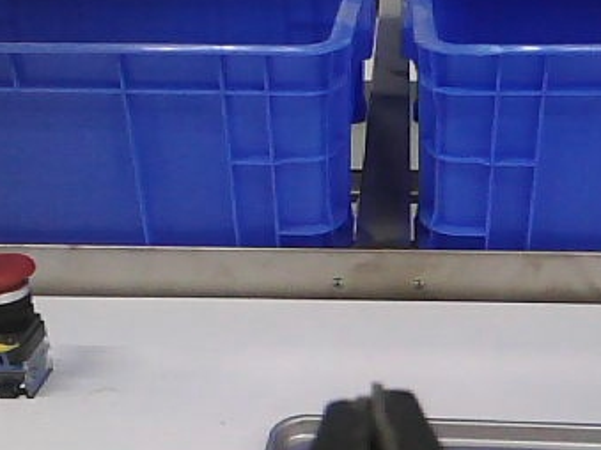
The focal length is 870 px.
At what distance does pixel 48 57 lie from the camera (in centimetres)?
56.2

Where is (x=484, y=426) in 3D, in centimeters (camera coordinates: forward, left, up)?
(44.8, -9.6, -10.4)

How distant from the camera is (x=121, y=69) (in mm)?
559

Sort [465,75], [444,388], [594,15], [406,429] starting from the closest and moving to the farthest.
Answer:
1. [406,429]
2. [444,388]
3. [465,75]
4. [594,15]

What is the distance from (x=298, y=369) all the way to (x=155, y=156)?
0.579ft

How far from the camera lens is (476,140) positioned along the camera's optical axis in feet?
1.84

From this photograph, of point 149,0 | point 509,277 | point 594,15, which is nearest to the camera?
point 509,277

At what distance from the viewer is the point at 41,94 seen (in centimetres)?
57.6

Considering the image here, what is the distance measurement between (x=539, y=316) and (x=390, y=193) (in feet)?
0.52

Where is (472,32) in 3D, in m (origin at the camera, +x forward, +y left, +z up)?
(0.817, -0.163, 0.182)

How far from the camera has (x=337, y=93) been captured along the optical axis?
568mm

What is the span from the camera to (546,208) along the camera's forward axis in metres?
0.58

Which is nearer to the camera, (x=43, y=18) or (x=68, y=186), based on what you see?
(x=68, y=186)

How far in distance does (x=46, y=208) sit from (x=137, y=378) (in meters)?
0.16

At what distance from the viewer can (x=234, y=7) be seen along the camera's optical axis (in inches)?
33.04

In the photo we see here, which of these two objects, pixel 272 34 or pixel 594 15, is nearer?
pixel 594 15

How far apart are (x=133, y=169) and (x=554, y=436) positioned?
32.2cm

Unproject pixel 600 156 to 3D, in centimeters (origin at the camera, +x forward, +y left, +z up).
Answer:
(55.6, -19.4, 4.4)

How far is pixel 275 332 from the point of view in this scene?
1.861 ft

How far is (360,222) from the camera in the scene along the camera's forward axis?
2.078 feet

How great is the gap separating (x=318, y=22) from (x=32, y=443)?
1.653 ft

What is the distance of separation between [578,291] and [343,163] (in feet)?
0.61

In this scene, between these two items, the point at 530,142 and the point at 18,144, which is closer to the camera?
the point at 530,142
